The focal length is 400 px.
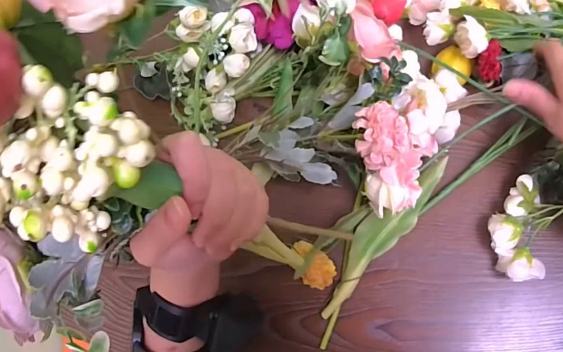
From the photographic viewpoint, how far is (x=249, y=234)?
0.23 meters

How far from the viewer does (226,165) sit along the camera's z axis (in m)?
0.22

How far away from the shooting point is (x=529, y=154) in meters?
0.33

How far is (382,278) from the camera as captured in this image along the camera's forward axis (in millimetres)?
331

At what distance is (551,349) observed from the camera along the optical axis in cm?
26.7

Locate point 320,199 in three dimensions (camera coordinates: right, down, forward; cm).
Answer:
(3.7, 2.2, 37.0)

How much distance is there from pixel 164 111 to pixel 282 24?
0.17 m

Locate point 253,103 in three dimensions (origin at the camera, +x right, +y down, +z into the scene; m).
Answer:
(-0.032, -0.077, 0.422)

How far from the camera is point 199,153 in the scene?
0.20 m

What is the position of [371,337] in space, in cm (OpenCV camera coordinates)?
(7.2, 14.1, 31.8)

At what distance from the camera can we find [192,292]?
26.5 centimetres

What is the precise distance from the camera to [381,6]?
358 millimetres

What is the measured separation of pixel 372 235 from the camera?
0.32 metres
